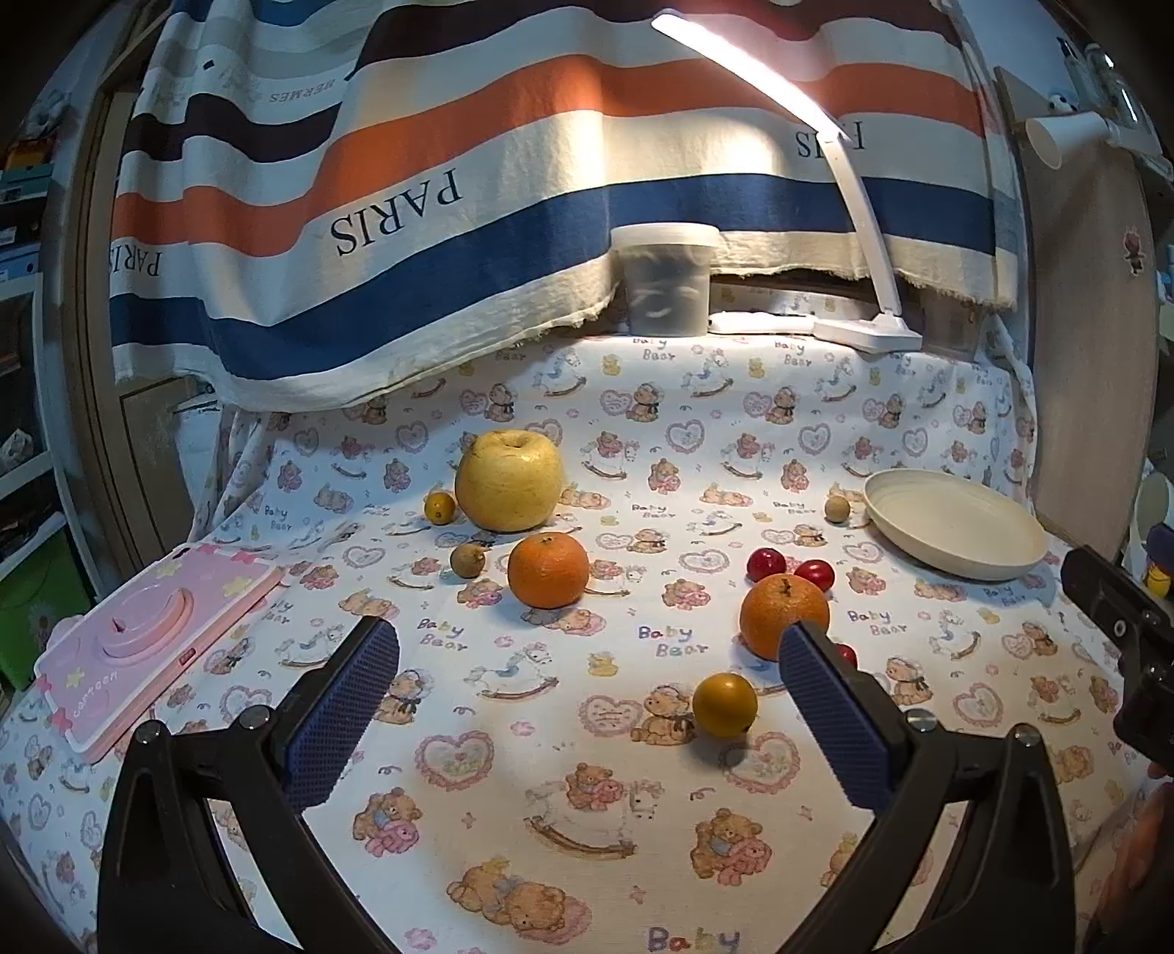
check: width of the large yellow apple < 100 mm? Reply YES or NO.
YES
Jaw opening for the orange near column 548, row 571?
I'd say 48 mm.
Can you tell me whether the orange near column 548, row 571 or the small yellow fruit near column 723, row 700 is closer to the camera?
the small yellow fruit
